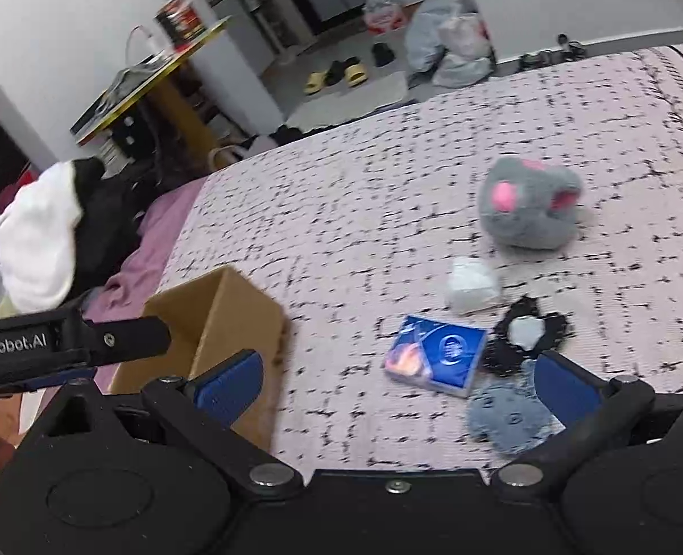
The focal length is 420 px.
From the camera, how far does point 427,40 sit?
1.493 m

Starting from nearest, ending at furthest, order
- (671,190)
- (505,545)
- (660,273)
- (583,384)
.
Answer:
(505,545), (583,384), (660,273), (671,190)

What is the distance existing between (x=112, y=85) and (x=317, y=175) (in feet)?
2.465

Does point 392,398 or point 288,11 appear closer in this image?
point 392,398

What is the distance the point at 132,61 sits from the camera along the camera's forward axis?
1.575 m

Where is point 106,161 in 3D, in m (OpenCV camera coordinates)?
(-1.056, -0.486, 1.620)

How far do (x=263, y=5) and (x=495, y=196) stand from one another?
3.266 metres

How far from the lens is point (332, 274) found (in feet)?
1.502

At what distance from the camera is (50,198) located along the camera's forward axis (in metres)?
0.762

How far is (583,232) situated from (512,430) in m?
0.191

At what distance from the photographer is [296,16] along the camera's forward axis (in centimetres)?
291.7

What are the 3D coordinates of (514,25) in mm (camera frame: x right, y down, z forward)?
(584, -882, 1203)

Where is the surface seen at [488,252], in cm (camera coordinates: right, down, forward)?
(13.3, -2.2, 37.1)

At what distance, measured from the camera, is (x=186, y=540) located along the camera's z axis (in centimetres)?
4.4

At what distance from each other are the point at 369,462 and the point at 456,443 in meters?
0.065

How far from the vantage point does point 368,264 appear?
0.439m

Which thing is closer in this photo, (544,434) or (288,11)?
(544,434)

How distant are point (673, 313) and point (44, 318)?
36.0 centimetres

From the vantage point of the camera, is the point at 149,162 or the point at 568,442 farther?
the point at 149,162

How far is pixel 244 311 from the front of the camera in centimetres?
36.8

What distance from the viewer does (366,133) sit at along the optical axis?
626mm

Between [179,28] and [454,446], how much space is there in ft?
3.625

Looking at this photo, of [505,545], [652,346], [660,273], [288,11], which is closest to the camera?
[505,545]
